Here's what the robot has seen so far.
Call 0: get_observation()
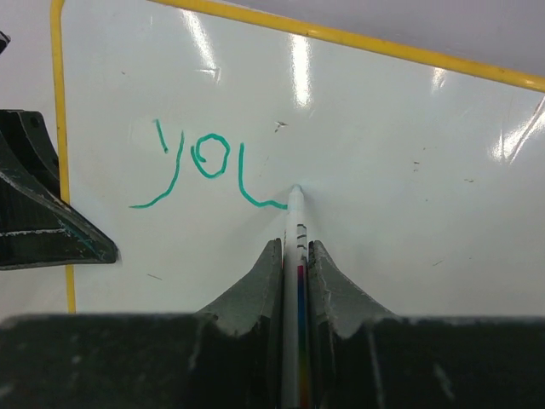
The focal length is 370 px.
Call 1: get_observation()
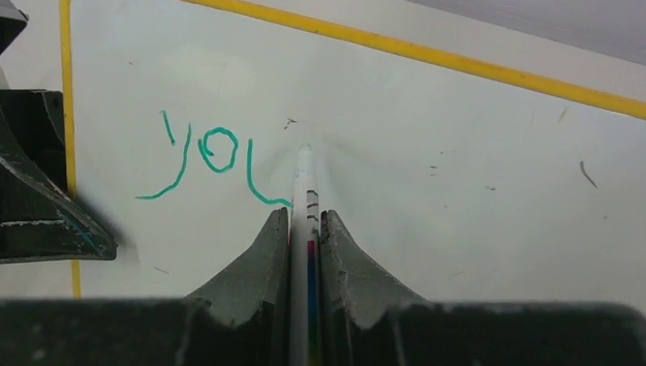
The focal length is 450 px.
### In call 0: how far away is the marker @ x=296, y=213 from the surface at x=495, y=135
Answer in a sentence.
The Euclidean distance from the surface at x=495, y=135 to the marker @ x=296, y=213 measures 9.7 centimetres.

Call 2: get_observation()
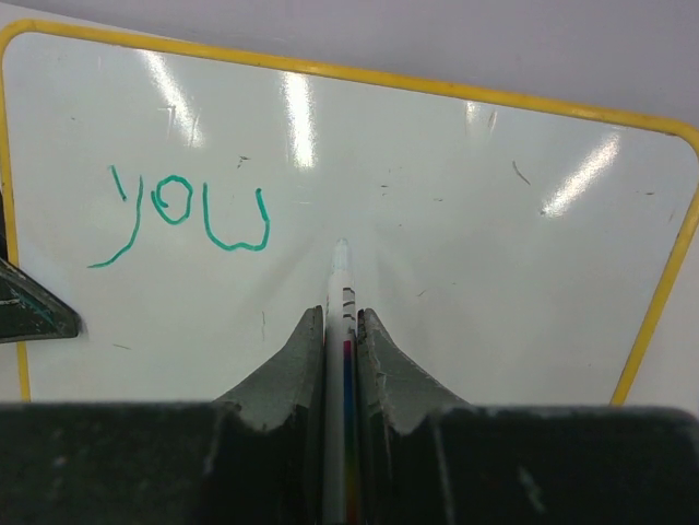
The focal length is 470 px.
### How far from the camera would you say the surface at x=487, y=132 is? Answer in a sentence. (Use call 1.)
Measured from the camera, the surface at x=487, y=132 is 19.1 centimetres away.

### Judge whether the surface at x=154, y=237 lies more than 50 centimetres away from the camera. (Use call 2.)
no

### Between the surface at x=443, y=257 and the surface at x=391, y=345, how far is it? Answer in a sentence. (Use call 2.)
The segment joining the surface at x=391, y=345 and the surface at x=443, y=257 has a length of 12.8 centimetres.

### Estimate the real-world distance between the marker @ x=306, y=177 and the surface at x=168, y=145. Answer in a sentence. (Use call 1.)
The direct distance between the marker @ x=306, y=177 and the surface at x=168, y=145 works out to 10.7 centimetres.

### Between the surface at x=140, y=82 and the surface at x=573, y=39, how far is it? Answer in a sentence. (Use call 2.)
The distance from the surface at x=573, y=39 to the surface at x=140, y=82 is 45.6 centimetres.

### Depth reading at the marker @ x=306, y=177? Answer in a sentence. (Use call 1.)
The camera is separated from the marker @ x=306, y=177 by 17.1 centimetres.

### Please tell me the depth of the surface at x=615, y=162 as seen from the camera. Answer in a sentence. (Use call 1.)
The surface at x=615, y=162 is at a depth of 18.1 centimetres.

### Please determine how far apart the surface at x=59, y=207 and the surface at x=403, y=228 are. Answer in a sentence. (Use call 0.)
The surface at x=59, y=207 and the surface at x=403, y=228 sit about 21.2 centimetres from each other.

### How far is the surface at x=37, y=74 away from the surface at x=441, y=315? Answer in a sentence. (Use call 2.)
The actual distance between the surface at x=37, y=74 and the surface at x=441, y=315 is close to 23.5 centimetres.

